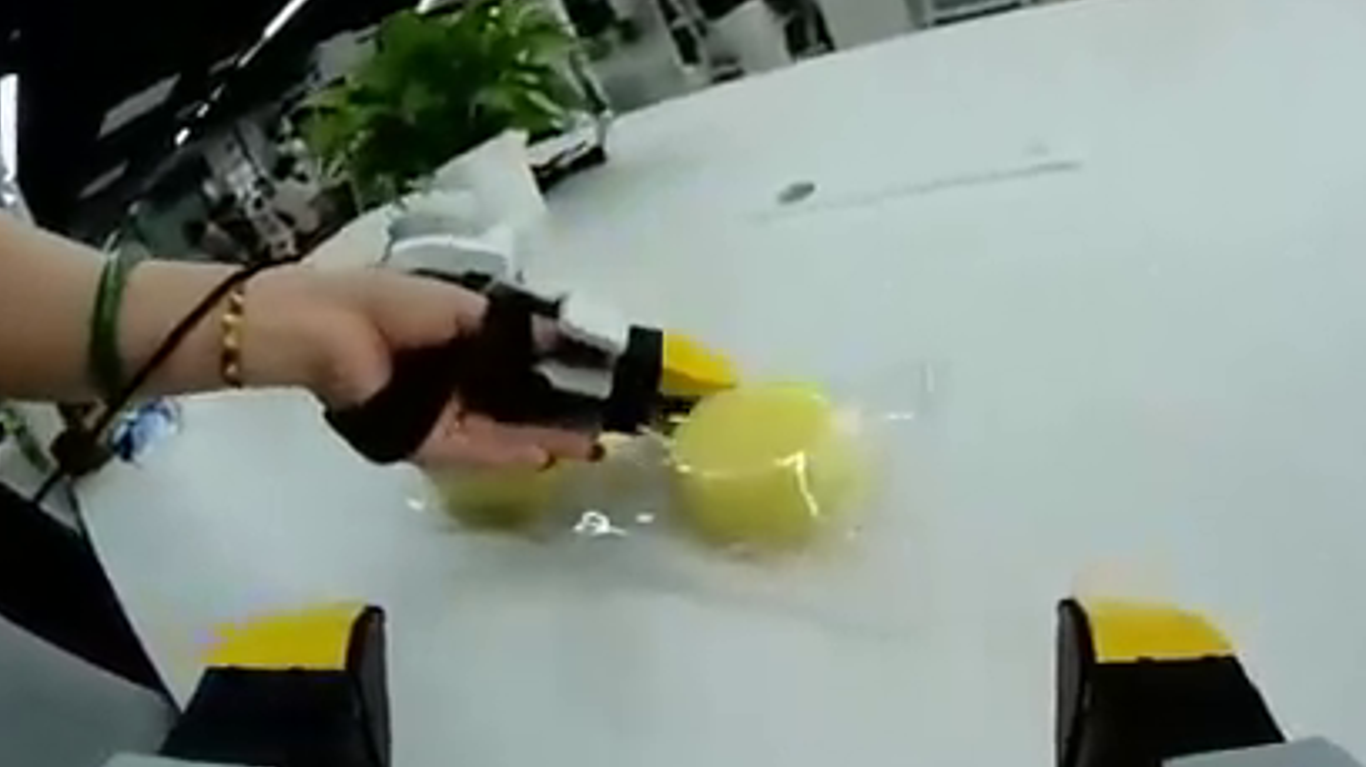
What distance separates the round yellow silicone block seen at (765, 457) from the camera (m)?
I'd estimate 0.271 metres.

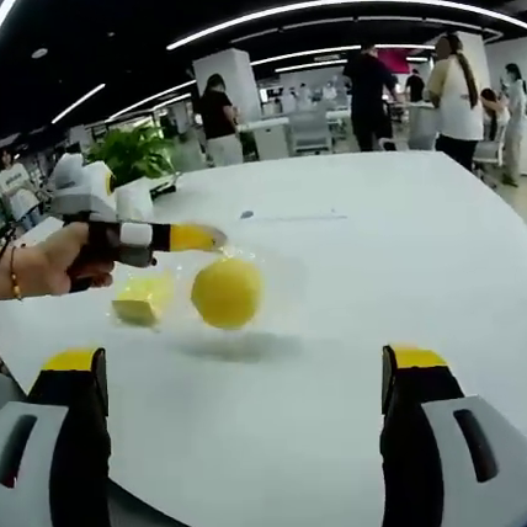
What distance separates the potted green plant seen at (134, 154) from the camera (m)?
I'd estimate 0.756 metres.

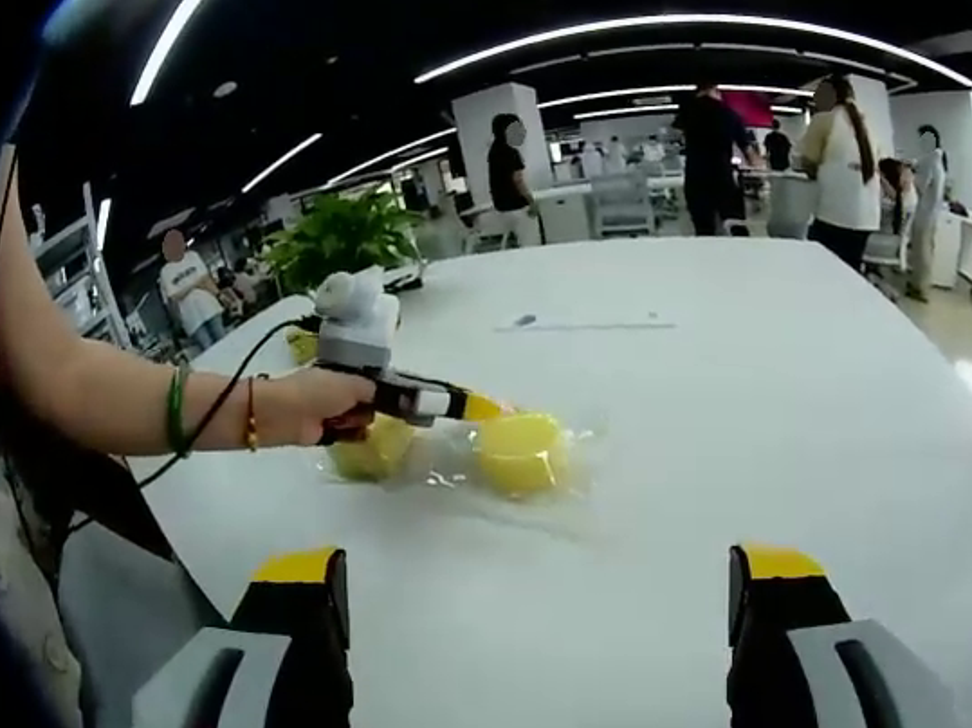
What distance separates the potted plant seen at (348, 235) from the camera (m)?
I'd estimate 0.698 metres.

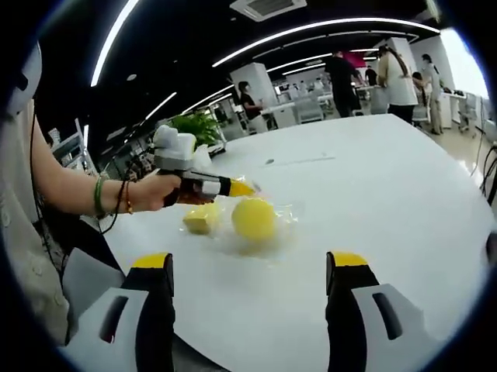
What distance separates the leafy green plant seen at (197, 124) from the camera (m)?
I'd estimate 0.783 metres.

